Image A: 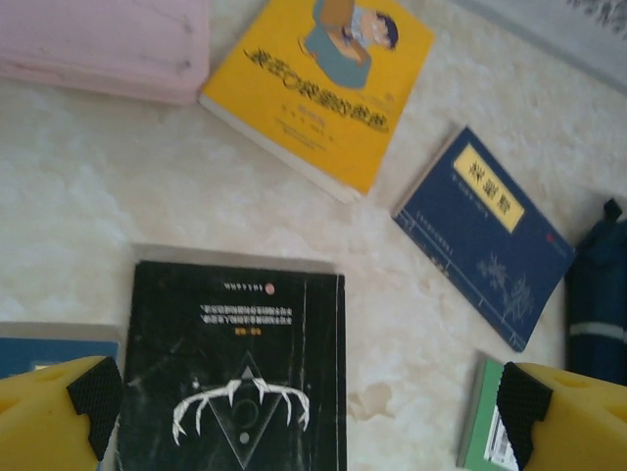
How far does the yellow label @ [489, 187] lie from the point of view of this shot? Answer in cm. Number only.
37.8

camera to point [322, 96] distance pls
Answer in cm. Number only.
31.2

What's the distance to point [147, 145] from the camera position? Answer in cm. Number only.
26.1

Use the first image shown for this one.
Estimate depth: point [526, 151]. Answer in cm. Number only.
43.9

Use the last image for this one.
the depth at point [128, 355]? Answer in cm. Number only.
22.1

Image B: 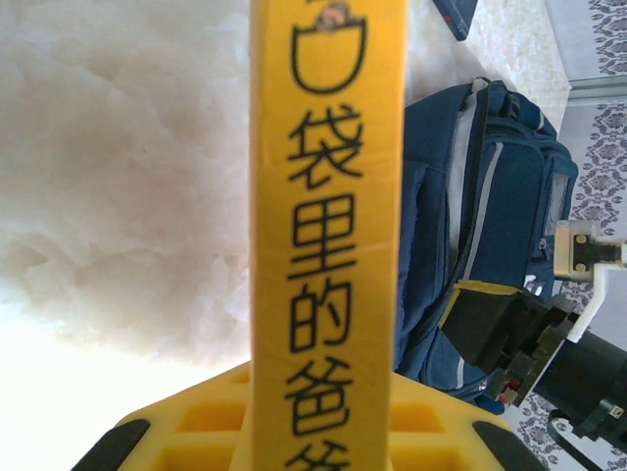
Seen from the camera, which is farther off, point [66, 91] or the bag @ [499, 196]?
bag @ [499, 196]

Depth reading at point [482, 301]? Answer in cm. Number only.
28.0

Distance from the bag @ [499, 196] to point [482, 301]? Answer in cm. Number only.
16.4

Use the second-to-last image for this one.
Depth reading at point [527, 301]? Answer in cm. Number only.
37.5

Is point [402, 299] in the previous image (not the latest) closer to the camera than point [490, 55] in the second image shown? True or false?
True

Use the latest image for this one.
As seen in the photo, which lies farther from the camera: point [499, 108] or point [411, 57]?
point [499, 108]

